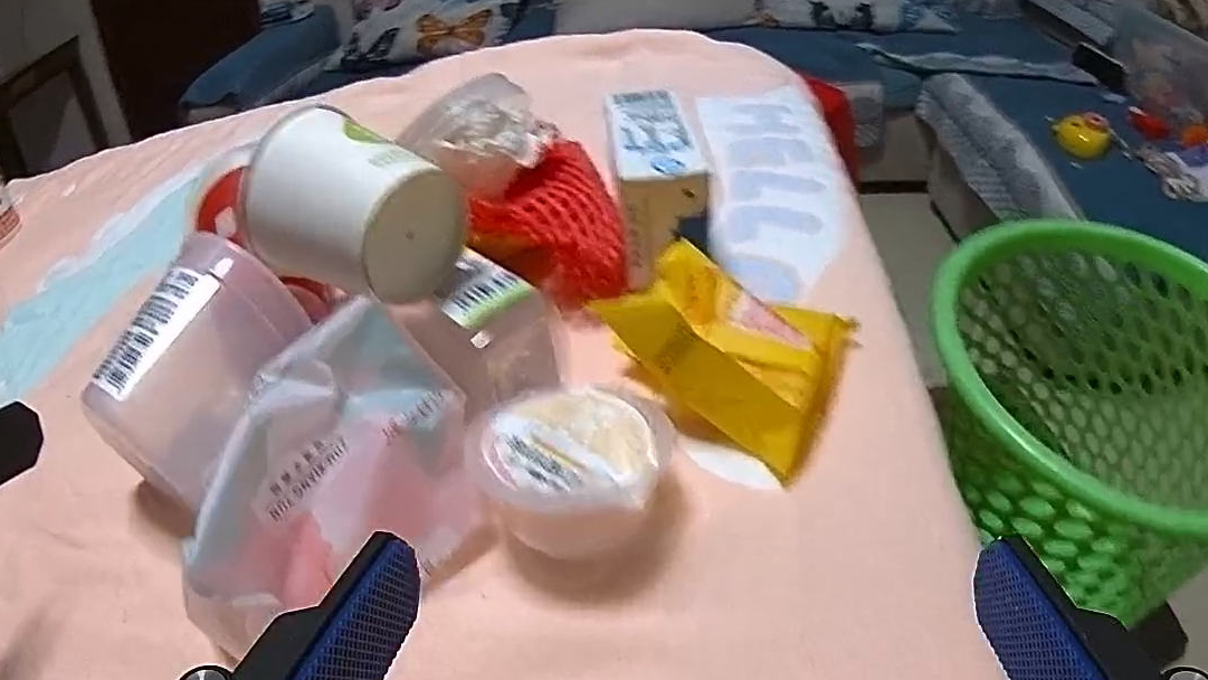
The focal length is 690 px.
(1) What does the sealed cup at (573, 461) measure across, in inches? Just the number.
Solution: 2.3
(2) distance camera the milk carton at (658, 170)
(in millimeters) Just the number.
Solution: 297
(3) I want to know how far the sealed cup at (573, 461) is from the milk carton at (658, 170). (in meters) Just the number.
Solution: 0.142
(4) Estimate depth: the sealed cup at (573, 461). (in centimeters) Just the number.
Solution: 21.5
